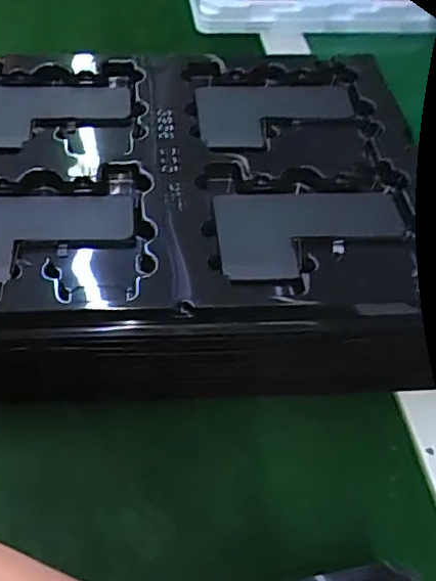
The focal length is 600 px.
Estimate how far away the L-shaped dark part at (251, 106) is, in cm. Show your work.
Opposite edges: (197, 115), (353, 114)
Physical size ≈ 9.5 cm
Size in the image = √((353 - 197)² + (115 - 114)²) = 156 px
Depth = focal length × physical size / size in the image = 600 × 9.5 / 156 = 36.5 cm
